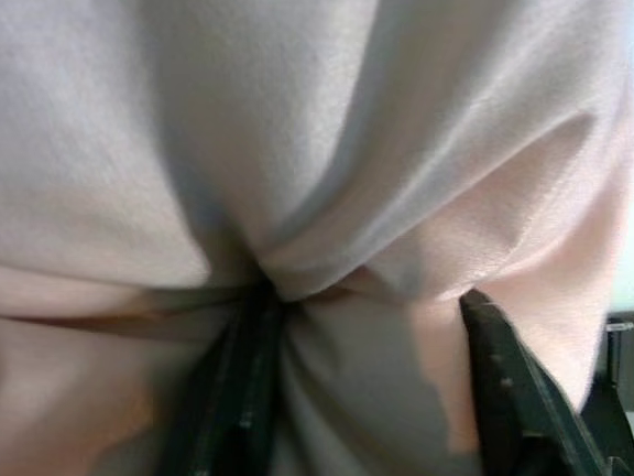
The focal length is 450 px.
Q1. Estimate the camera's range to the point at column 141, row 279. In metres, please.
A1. 0.083 m

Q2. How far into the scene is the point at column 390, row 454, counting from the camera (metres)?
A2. 0.082 m

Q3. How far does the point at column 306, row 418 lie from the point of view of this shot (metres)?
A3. 0.086 m

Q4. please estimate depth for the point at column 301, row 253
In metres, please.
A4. 0.083 m

